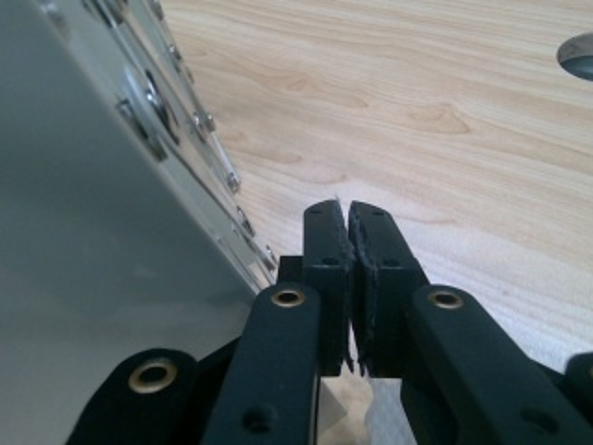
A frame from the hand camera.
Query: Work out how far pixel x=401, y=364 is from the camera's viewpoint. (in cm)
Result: Estimated at 7.9 centimetres.
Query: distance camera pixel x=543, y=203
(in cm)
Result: The camera is 19.2 centimetres from pixel x=543, y=203.
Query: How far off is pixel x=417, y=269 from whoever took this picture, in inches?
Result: Close to 3.1 inches.
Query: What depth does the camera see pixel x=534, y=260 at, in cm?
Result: Maybe 17.8 centimetres.
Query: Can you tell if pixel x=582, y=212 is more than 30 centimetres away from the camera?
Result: No.
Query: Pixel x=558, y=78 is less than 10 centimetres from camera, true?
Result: No.
